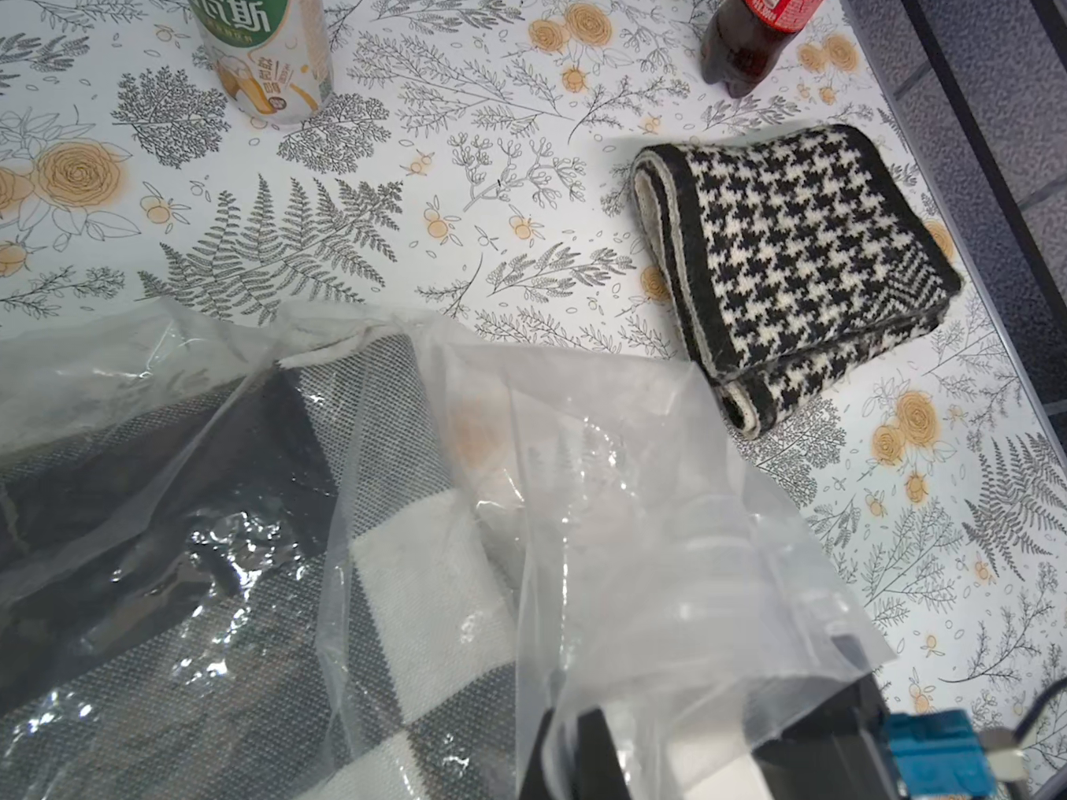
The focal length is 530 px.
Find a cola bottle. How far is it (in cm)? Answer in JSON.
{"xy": [769, 7], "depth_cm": 37.8}
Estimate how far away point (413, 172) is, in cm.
35.2
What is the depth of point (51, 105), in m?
0.296
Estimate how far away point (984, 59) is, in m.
0.512
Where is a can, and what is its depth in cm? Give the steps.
Pixel: (254, 4)
Edge pixels: (205, 47), (325, 28)
Size in pixels = √((325 - 205)² + (47 - 28)²) = 121 px
Actual size ≈ 6.2 cm
Distance from the camera = focal length × actual size / size in pixels = 530 × 6.2 / 121 = 27.2 cm
